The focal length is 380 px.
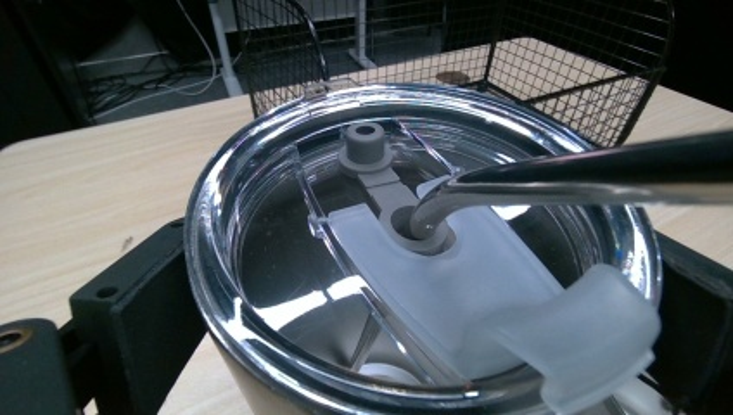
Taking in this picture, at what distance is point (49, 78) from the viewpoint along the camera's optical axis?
129.1 centimetres

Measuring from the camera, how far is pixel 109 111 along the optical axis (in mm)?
1742

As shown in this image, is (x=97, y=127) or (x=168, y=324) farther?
(x=97, y=127)

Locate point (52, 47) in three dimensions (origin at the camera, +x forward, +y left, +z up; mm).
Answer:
(1346, 1134, 579)

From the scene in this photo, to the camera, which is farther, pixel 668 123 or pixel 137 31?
pixel 137 31

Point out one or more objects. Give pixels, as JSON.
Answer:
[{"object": "bent metal straw", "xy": [573, 178]}]

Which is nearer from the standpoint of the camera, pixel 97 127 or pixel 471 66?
pixel 97 127

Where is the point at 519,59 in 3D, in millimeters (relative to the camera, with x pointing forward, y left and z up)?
(619, -253, 246)

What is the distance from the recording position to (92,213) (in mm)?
322

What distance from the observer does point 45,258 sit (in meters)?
0.28

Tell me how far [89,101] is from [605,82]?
2.17 meters

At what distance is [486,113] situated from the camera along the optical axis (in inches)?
4.59

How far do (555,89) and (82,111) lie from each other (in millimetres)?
1678

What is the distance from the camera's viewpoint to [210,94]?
1.88 meters

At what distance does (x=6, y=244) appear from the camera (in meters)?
0.29

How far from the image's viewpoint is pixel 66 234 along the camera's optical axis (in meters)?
0.30

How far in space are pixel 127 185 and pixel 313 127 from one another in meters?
0.32

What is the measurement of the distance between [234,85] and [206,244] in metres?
2.01
